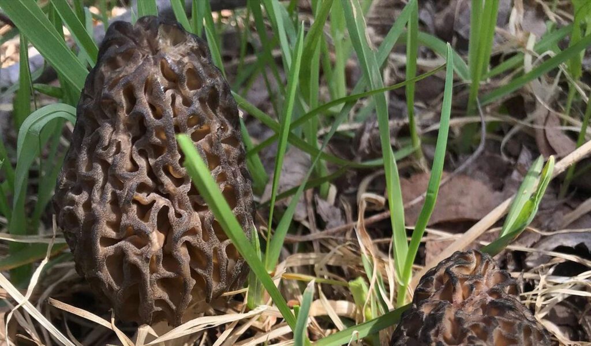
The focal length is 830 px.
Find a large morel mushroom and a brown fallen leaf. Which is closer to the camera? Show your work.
Large morel mushroom: at (150, 177), depth ≈ 21.2 cm
Brown fallen leaf: at (451, 198), depth ≈ 27.2 cm
Comparison: 21.2 < 27.2
Answer: large morel mushroom
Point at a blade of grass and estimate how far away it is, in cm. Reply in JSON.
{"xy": [432, 181], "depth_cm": 21.9}
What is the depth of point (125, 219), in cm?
20.9
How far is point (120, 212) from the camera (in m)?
0.211
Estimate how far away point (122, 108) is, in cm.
20.7
